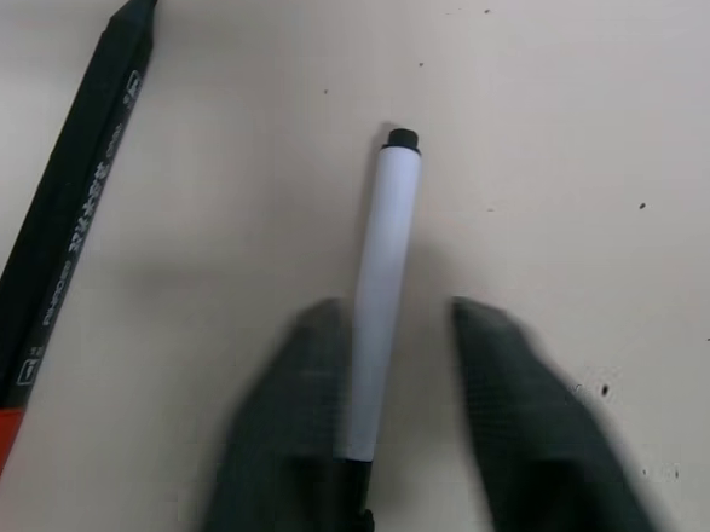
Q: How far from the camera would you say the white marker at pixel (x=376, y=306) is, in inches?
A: The camera is 3.9 inches from the white marker at pixel (x=376, y=306).
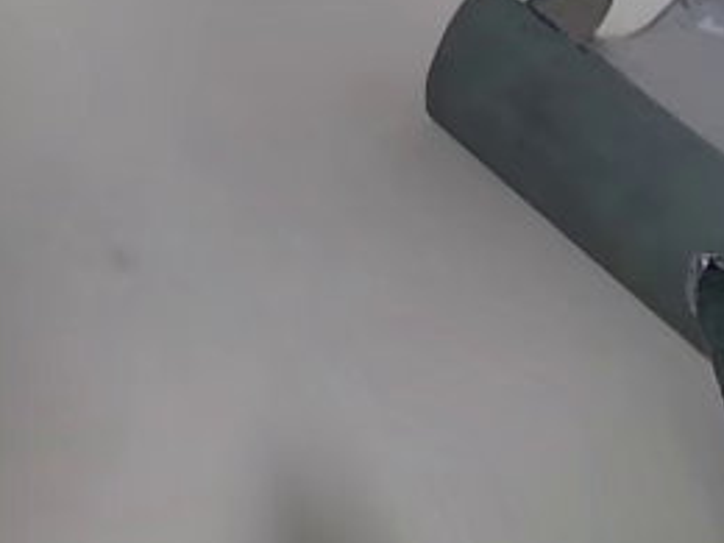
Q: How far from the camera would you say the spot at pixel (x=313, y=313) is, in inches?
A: The camera is 8.6 inches from the spot at pixel (x=313, y=313).
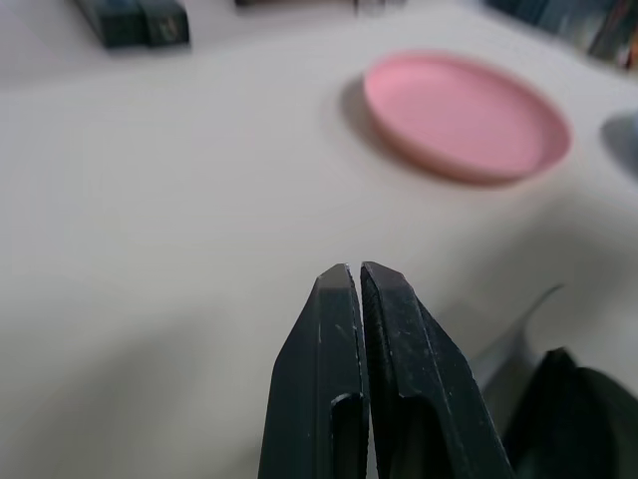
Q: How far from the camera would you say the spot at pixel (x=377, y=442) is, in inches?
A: The camera is 2.7 inches from the spot at pixel (x=377, y=442).
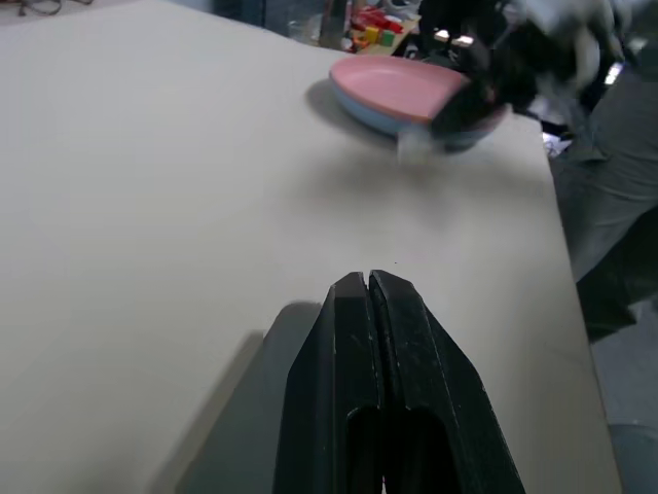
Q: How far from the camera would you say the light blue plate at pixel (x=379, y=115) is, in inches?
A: The camera is 14.6 inches from the light blue plate at pixel (x=379, y=115).
